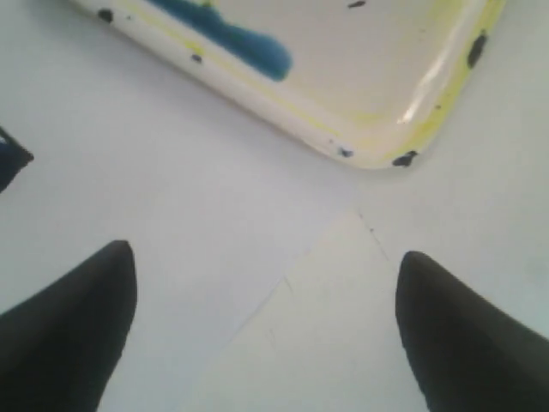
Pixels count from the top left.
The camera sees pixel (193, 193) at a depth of 164 mm.
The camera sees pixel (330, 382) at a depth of 169 mm.
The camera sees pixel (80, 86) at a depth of 160 mm.
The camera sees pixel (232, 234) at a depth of 165 mm.
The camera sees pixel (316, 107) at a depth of 173 mm.
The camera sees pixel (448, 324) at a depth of 94 mm.
